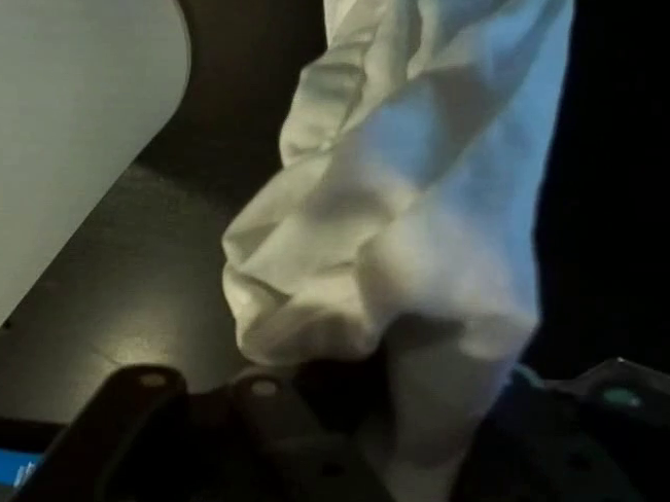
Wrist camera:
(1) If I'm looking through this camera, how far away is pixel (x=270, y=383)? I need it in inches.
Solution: 5.0 inches
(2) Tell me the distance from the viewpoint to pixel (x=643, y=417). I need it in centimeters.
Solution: 12.2 centimeters
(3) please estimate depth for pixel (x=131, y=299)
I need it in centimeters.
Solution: 62.6 centimeters
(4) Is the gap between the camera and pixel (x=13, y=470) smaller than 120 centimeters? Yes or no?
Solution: yes
